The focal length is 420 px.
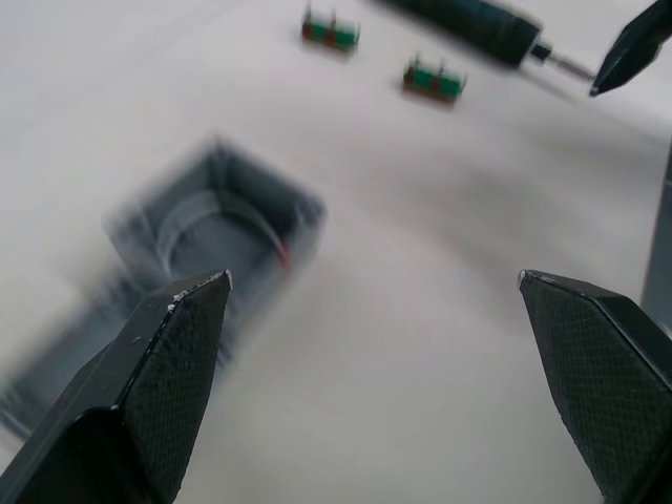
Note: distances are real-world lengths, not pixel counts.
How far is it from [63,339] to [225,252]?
0.262 ft

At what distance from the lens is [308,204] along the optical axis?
0.206 metres

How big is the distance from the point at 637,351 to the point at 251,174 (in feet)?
0.620

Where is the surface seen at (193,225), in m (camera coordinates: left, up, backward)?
(0.074, 0.013, -0.212)

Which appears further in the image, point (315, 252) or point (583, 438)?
point (315, 252)

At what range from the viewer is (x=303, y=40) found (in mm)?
330

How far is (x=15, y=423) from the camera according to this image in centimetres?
15.8

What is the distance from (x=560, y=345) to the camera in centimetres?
8.3

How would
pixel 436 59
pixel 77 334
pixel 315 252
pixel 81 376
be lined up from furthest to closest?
pixel 436 59, pixel 315 252, pixel 77 334, pixel 81 376

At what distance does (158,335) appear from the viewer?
0.065m

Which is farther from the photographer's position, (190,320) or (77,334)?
(77,334)

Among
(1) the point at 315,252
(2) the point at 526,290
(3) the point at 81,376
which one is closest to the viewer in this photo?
(3) the point at 81,376

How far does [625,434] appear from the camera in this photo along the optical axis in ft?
0.206

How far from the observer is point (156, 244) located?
199 mm

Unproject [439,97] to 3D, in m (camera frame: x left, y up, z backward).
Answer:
(-0.080, 0.120, -0.321)

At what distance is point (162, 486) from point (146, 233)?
15.6 centimetres

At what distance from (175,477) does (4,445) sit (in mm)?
134

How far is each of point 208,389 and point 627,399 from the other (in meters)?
0.075

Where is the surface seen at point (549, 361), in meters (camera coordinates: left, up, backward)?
(-0.045, -0.023, -0.087)

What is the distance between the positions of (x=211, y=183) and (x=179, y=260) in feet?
0.151

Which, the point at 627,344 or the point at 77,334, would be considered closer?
the point at 627,344

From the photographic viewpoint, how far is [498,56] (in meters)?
0.360

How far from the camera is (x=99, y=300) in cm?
18.8
